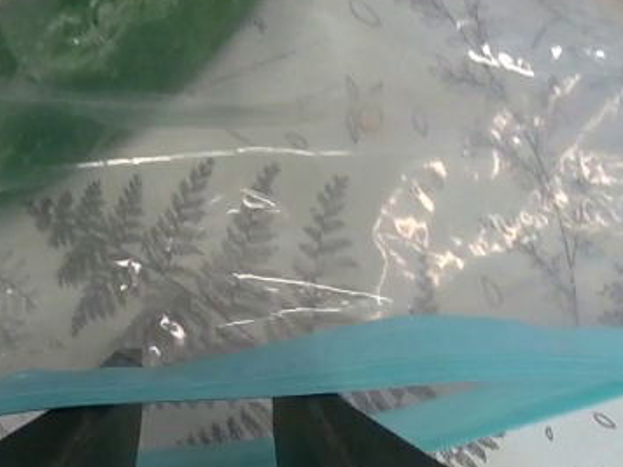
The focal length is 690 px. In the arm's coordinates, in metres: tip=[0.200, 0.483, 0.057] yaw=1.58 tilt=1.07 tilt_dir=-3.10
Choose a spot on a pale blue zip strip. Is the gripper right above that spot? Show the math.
Pale blue zip strip: at (396, 352)
Spot straight below the gripper: (209, 368)
Offset right in the picture ≈ 0.045 m
Offset up in the picture ≈ 0.004 m
Picture right, in the arm's axes = (cos(yaw), sin(yaw)) = (cos(1.58), sin(1.58)) = (-0.009, 1.000)
Picture up, in the arm's axes = (-sin(yaw), cos(yaw)) = (-1.000, -0.009)
Move = offset right · picture right + offset up · picture up = 0.045 · (-0.009, 1.000) + 0.004 · (-1.000, -0.009) = (-0.004, 0.045) m
New position = tip + move = (0.200, 0.483) + (-0.004, 0.045) = (0.196, 0.528) m
Distance to move = √((-0.004)² + 0.045²) = 0.045 m
Lined up (within 0.02 m)? 0.045 ≥ 0.02, so no
